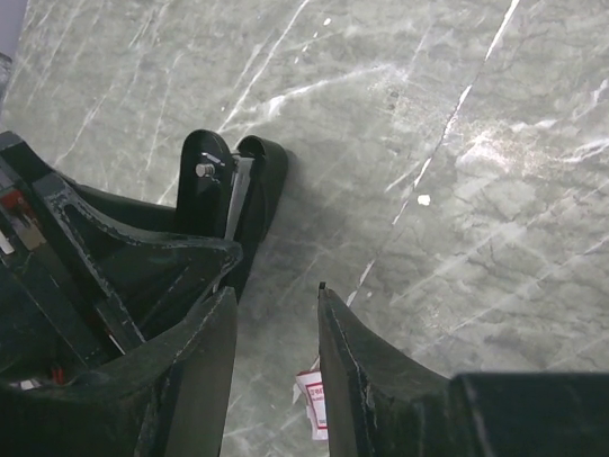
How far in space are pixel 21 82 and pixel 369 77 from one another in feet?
1.44

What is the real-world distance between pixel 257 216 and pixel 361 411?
0.706ft

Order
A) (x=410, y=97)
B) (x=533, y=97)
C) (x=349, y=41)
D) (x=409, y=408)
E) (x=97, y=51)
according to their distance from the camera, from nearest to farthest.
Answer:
(x=409, y=408), (x=533, y=97), (x=410, y=97), (x=349, y=41), (x=97, y=51)

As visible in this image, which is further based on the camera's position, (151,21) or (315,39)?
(151,21)

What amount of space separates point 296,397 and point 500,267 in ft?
0.49

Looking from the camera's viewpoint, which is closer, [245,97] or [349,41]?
[349,41]

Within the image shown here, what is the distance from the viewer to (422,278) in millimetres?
237

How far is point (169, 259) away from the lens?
214 mm

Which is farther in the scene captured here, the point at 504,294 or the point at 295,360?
the point at 295,360

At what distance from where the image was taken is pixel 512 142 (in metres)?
0.22

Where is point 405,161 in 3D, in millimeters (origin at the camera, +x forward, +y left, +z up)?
(245, -55, 37)

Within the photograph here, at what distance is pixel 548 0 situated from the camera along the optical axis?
0.689 ft

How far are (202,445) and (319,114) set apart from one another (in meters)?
0.22

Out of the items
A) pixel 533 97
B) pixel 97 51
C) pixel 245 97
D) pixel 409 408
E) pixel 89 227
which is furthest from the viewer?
pixel 97 51

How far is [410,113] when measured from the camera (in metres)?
0.24

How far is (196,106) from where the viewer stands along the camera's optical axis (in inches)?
13.26

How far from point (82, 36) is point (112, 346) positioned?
36.2cm

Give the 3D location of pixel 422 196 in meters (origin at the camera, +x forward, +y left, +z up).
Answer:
(0.239, -0.063, 0.017)

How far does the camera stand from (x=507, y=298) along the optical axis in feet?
0.70

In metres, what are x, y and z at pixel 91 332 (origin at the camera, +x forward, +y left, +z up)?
(0.183, 0.090, -0.044)

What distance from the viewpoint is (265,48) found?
302 millimetres

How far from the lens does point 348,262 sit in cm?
26.2
